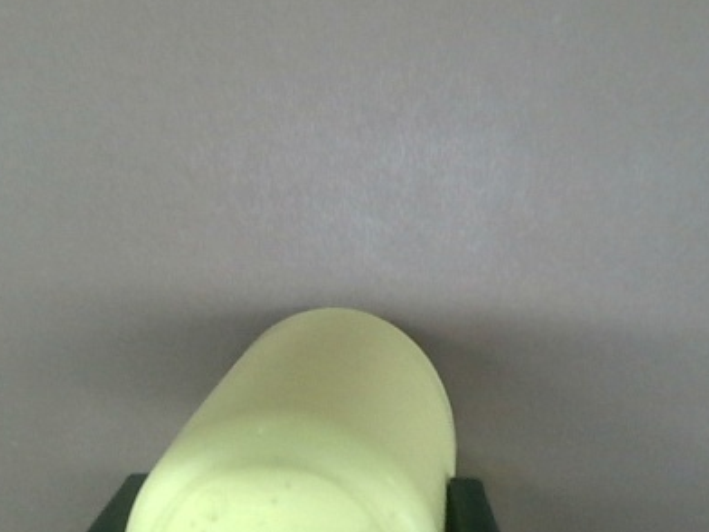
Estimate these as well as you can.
Prompt: What's the 3D distance the point at 234,391 to the point at 621,373?
[a] 4 inches [b] 1 inch [c] 2 inches [d] 9 inches
Response: a

Prompt: What's the 3D distance the point at 89,71 to the cup at 297,529?
[a] 13 inches [b] 6 inches [c] 27 inches
Response: b

Prompt: What's the 3D distance the point at 82,431 to the point at 590,69?
[a] 4 inches [b] 7 inches [c] 2 inches [d] 1 inch
Response: b

Prompt: What's the 3D distance the point at 606,388 to the point at 402,400?
[a] 3 inches [b] 4 inches
Response: a

Prompt: Let me know the depth of the cup at 297,529.
[a] 5 inches [b] 8 inches
Response: a

Prompt: Estimate depth: the point at 590,69.
[a] 19 inches [b] 8 inches [c] 12 inches
Response: b

Prompt: which one is more distant the point at 234,391 or the point at 82,431
[a] the point at 234,391 [b] the point at 82,431
Response: b

Prompt: How far does the camera sit from the point at 402,400?
[a] 22 inches [b] 40 inches [c] 12 inches [d] 6 inches
Response: d

